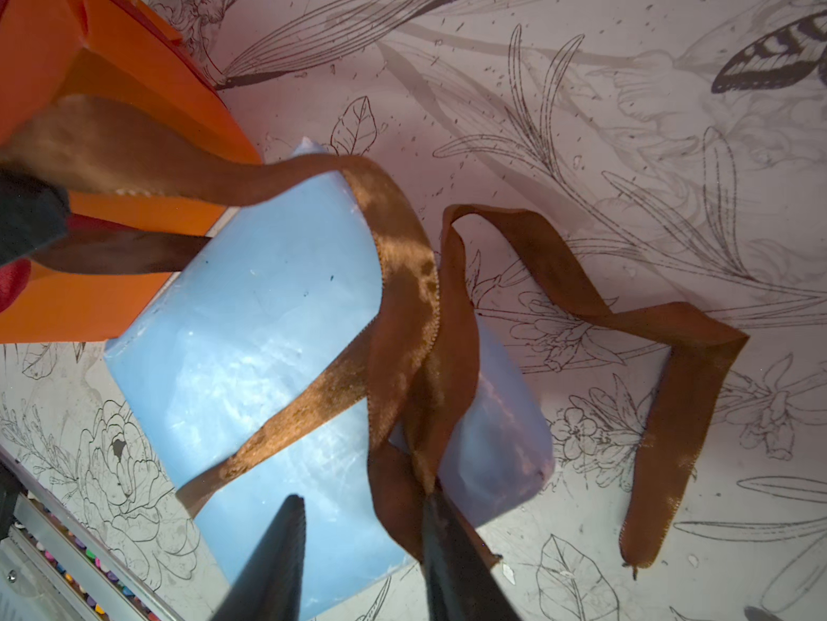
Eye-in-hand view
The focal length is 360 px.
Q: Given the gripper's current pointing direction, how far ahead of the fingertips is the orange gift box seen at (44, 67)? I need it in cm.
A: 10.8 cm
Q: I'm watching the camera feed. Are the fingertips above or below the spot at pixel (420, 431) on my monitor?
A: below
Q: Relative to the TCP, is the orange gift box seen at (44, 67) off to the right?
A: nope
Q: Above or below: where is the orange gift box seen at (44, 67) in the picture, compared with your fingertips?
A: above
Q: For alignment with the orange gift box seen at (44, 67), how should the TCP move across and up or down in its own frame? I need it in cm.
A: left 13.1 cm, then up 10.6 cm
